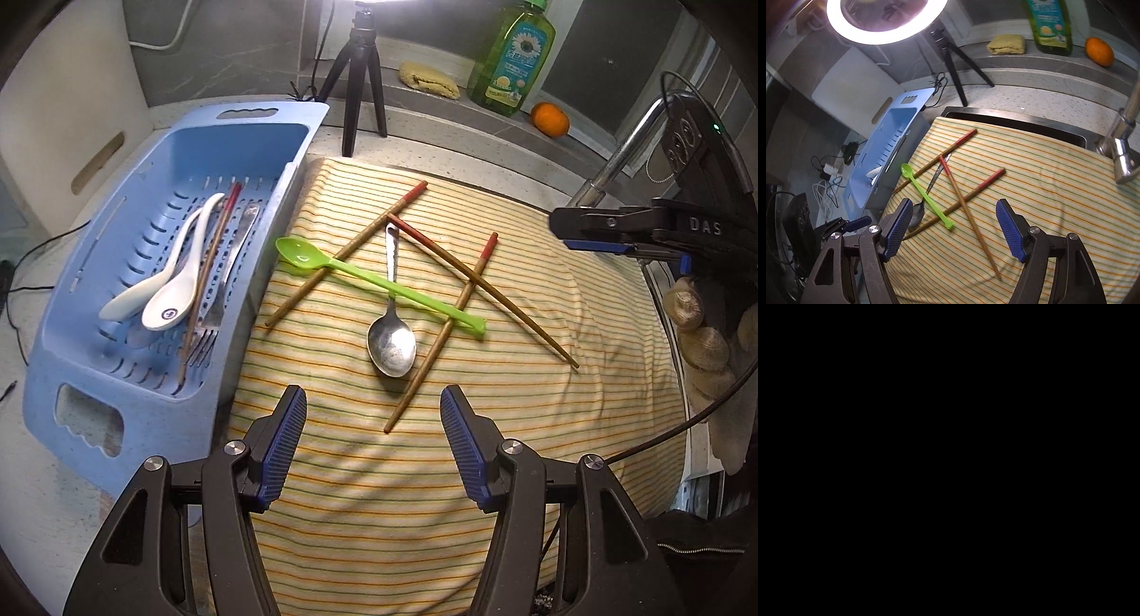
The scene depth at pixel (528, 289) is 10.1 inches.
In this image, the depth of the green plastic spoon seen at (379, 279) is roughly 8.5 inches.
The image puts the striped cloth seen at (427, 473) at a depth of 6.5 inches.
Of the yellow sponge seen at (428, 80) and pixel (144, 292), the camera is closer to pixel (144, 292).
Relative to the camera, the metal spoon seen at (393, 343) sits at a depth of 7.8 inches.
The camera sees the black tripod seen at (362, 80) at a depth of 11.0 inches.
